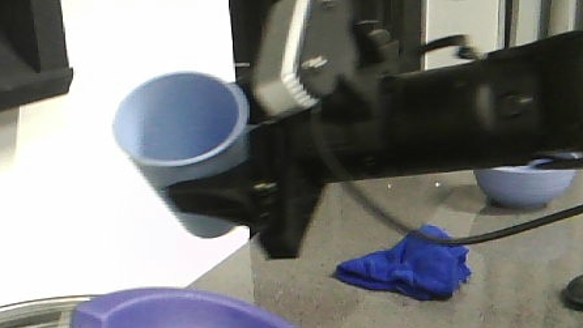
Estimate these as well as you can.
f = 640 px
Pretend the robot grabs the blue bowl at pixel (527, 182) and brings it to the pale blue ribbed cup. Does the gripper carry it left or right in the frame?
left
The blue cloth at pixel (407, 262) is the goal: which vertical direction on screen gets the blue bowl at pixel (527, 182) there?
down
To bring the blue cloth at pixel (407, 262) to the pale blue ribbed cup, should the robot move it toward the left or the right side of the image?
left
